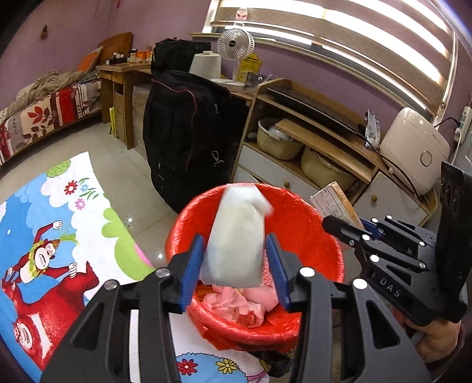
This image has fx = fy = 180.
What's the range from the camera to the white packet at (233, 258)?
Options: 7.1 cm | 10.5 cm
10.5 cm
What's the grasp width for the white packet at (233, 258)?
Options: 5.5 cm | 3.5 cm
3.5 cm
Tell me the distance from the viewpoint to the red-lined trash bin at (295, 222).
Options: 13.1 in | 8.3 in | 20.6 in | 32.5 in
13.1 in
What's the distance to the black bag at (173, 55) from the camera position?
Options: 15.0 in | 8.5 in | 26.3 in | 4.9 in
26.3 in
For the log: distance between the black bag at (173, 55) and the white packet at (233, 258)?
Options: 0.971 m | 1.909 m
0.971 m
